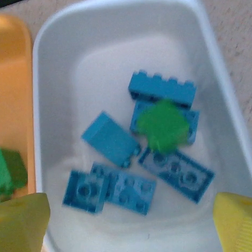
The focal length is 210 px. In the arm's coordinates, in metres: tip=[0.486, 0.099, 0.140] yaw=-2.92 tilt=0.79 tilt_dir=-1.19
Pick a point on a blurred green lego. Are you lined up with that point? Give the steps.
Blurred green lego: at (164, 126)
Spot straight below the gripper: (148, 198)
Gap right in the picture: about 0.017 m
Gap up in the picture: about 0.062 m
Picture right, in the arm's axes = (cos(yaw), sin(yaw)) = (cos(-2.92), sin(-2.92)) = (-0.976, -0.220)
Picture up, in the arm's axes = (-sin(yaw), cos(yaw)) = (0.220, -0.976)
Move = gap right * picture right + gap up * picture up = 0.017 * (-0.976, -0.220) + 0.062 * (0.220, -0.976) = (-0.003, -0.064) m
New position = tip + move = (0.486, 0.099) + (-0.003, -0.064) = (0.483, 0.035) m
Distance to move = sqrt((-0.003)^2 + (-0.064)^2) = 0.064 m
Lined up (within 0.02 m)? 0.064 >= 0.02, so no
